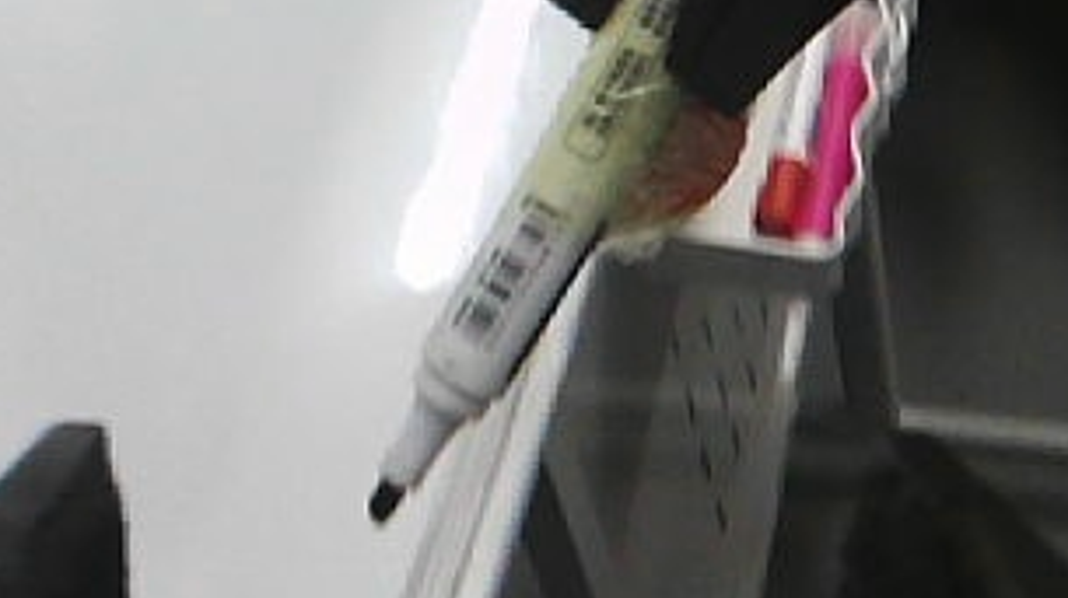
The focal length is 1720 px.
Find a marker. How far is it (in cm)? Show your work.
Pixel: (618, 103)
Opposite edges: (553, 117), (642, 167)
Size in pixels = √((642 - 553)² + (167 - 117)²) = 102 px
Real size ≈ 1.4 cm
Depth = focal length · real size / size in pixels = 1720 · 1.4 / 102 = 23.6 cm
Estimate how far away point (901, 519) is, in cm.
9.8
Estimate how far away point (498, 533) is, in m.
0.37
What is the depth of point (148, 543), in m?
0.34
